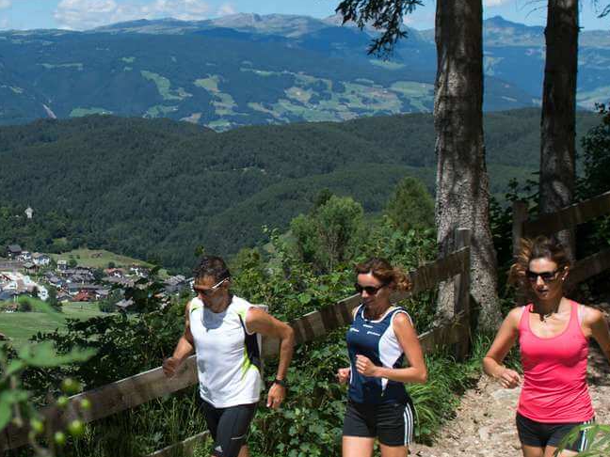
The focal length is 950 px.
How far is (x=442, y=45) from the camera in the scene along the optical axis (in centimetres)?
802

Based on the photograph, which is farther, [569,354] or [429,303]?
[429,303]

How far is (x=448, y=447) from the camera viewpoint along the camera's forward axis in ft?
22.8

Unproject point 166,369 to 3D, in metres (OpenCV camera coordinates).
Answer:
(-0.75, 0.76, 5.12)

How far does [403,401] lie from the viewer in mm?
5297

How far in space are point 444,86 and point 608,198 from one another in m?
1.86

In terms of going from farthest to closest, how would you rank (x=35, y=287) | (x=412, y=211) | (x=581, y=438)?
(x=412, y=211) → (x=581, y=438) → (x=35, y=287)

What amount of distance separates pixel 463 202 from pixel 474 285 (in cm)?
69

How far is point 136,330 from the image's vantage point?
6.47 meters

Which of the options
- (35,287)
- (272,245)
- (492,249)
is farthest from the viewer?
(272,245)

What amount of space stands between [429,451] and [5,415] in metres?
6.03

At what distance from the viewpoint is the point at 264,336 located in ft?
18.5

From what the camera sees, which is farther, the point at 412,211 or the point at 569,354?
the point at 412,211

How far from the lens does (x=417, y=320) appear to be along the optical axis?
26.4ft

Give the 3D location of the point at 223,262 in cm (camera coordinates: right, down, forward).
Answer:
(-44, 18, 503)

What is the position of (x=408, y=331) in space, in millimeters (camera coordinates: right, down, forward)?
(479, 512, 5074)

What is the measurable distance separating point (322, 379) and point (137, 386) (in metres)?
1.65

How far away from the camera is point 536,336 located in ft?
15.6

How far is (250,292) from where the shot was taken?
7392mm

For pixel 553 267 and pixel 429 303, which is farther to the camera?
pixel 429 303

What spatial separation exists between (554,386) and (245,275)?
11.0 ft

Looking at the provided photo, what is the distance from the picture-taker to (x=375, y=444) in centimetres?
616

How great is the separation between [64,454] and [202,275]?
1449mm
